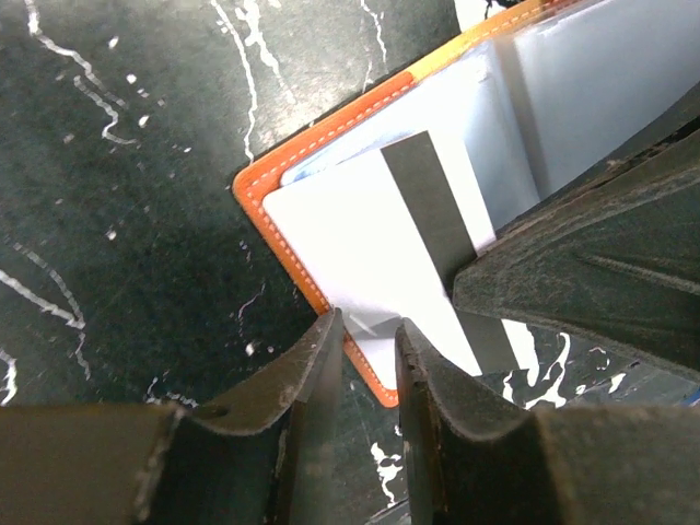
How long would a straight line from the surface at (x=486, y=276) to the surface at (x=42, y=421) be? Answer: 109mm
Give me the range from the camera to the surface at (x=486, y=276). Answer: 126mm
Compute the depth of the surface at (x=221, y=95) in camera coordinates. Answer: 116mm
